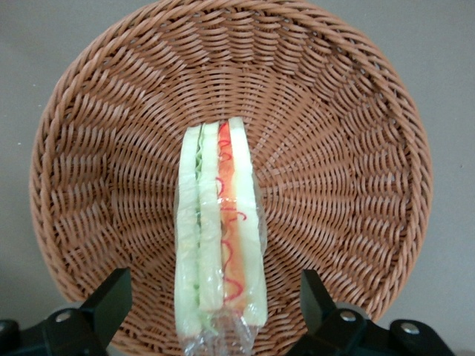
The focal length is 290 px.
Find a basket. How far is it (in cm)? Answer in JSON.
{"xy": [327, 109], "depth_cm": 24.6}
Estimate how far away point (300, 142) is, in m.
0.246
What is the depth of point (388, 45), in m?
0.254
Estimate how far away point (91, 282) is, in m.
0.226
